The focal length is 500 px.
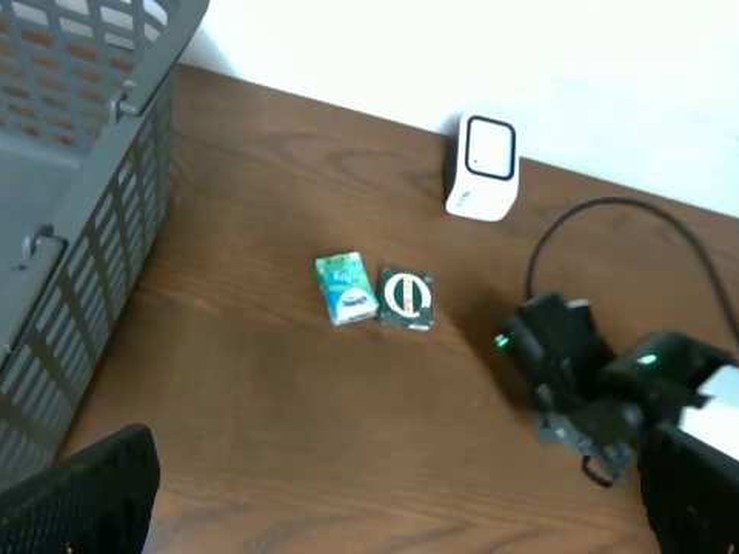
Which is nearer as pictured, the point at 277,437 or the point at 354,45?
the point at 277,437

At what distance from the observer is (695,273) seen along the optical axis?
0.75m

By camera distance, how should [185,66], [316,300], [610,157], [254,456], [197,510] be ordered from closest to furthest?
[197,510] < [254,456] < [316,300] < [185,66] < [610,157]

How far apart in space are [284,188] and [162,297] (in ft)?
0.66

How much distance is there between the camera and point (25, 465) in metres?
0.35

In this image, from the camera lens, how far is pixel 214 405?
1.619ft

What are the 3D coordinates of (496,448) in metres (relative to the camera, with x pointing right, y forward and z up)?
(0.139, 0.540, -0.188)

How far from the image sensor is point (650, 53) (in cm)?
61.0

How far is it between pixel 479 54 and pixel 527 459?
50.1 centimetres

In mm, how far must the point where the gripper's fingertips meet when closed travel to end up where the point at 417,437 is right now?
454

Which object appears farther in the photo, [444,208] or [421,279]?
[444,208]

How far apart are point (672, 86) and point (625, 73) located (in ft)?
0.23

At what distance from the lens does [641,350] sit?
0.34 metres

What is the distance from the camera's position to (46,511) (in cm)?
7.3

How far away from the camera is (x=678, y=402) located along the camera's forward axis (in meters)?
0.29

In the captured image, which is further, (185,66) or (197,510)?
(185,66)

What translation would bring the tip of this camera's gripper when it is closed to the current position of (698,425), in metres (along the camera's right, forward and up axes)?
(0.190, 0.188, -0.054)

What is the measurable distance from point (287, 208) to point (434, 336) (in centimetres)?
23.8

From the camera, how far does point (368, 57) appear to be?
0.66 meters

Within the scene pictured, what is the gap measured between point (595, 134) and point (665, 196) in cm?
20.2

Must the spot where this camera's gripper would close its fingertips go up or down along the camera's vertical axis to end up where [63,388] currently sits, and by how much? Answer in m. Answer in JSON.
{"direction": "down", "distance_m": 0.050}

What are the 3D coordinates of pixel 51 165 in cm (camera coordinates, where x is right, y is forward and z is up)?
(-35.2, 56.8, 12.4)

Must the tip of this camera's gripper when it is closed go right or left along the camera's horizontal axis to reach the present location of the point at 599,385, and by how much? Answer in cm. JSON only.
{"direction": "right", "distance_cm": 16.2}

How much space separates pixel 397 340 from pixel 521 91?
15.31 inches

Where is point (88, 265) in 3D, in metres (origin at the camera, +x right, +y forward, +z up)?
(-0.184, 0.336, 0.008)

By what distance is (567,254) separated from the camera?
703 mm

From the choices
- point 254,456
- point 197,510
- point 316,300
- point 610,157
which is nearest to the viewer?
point 197,510
